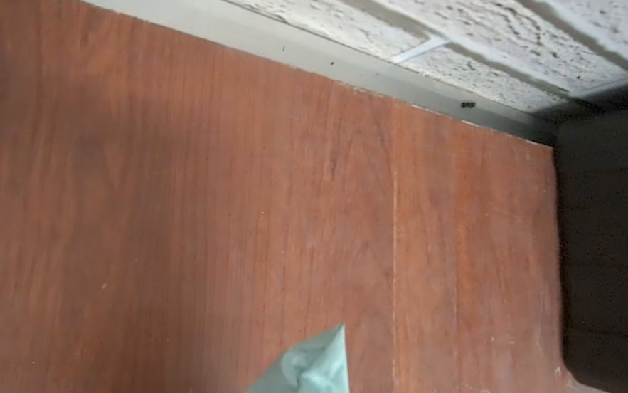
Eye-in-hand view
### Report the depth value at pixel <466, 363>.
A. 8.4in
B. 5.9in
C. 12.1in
C.

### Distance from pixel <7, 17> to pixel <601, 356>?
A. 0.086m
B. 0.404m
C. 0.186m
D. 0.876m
B.

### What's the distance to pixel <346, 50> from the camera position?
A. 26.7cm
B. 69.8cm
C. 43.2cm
A.

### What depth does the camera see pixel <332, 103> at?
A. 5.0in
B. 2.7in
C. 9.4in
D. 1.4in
C.

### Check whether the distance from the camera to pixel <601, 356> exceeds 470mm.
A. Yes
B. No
B.

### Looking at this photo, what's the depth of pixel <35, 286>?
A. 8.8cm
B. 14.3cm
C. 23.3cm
B.

